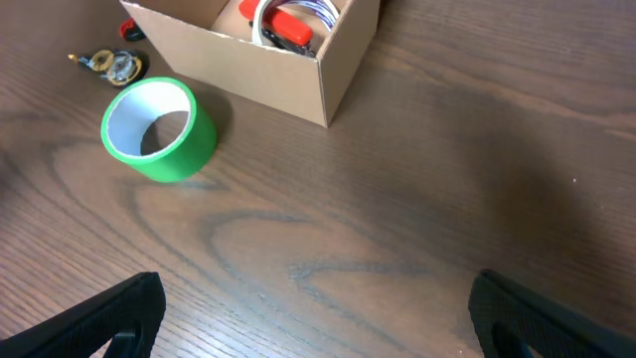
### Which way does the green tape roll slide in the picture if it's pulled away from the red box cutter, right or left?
Left

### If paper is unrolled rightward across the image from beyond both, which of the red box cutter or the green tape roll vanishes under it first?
The green tape roll

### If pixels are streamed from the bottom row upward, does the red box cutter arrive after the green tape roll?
Yes

